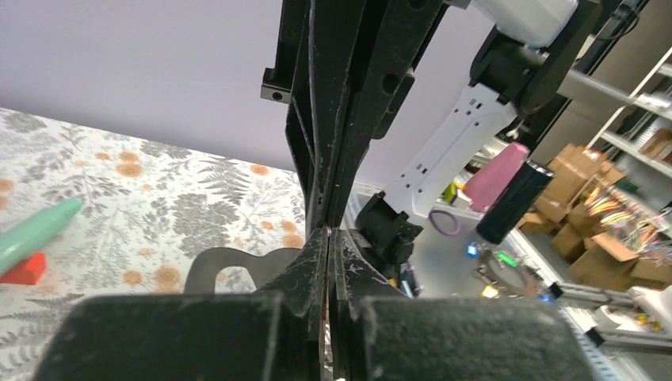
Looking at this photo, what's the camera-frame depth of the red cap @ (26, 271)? 35.9 centimeters
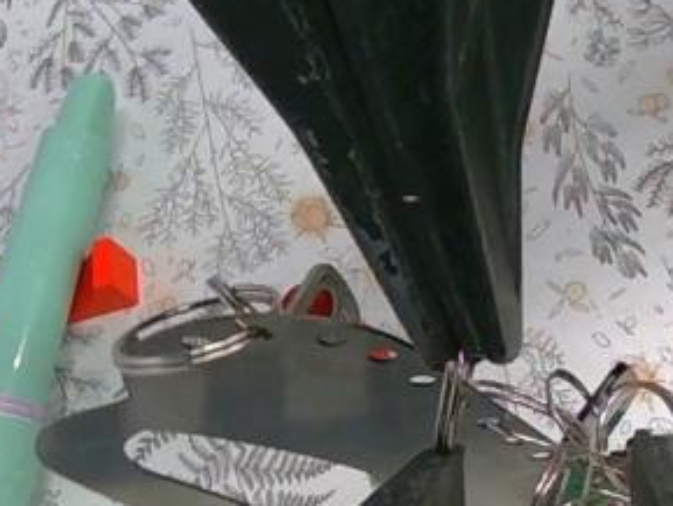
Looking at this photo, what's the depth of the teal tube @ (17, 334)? 47.2 centimeters
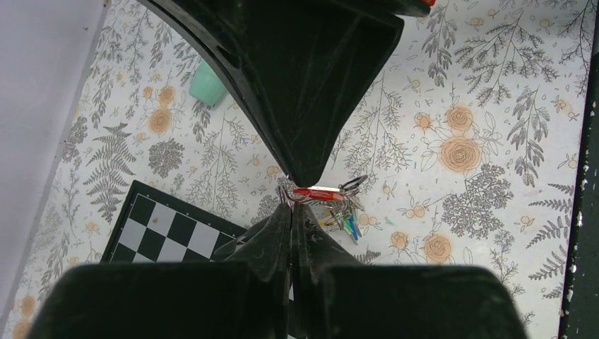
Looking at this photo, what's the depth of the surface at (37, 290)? 46.7 centimeters
